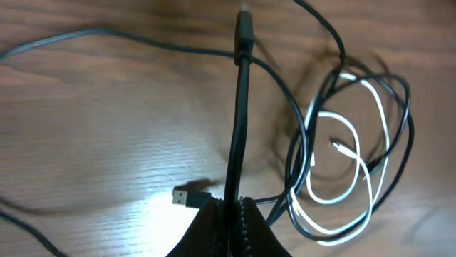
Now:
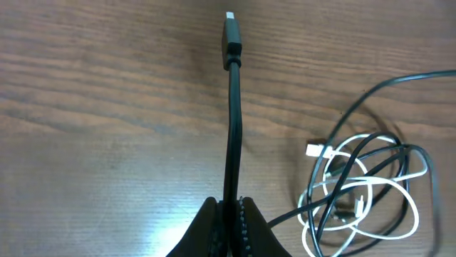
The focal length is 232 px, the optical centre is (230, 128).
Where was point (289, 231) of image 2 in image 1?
[252, 184]
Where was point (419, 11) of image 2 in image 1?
out of view
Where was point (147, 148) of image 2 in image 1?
[48, 102]
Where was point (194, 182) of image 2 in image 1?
[124, 140]
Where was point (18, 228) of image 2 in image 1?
out of view
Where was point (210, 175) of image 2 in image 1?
[144, 129]
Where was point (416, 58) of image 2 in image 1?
out of view
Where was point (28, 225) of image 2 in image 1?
out of view
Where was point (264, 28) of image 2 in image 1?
out of view
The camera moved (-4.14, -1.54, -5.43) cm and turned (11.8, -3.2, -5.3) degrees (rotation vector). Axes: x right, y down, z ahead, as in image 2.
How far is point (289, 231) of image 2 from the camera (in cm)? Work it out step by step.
In image 1: (252, 184)
Lens distortion: small
With the camera's turn undone = (252, 184) rotated by (-11.8, 3.2, 5.3) degrees = (259, 241)
Parallax in x = 259 - 289 = -30 px
Pixels from centre = 259 - 230 = 29 px
Depth = (focal length * move right - pixels from centre * move ahead) / parallax = (232 * (-4.14) - 29 * (-5.43)) / (-30) = (-960.48 - (-157.47)) / (-30) = -803.01 / (-30) = 26.8 cm
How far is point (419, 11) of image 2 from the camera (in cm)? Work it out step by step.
In image 1: out of view, so can't triangulate
Depth ≈ 29.3 cm
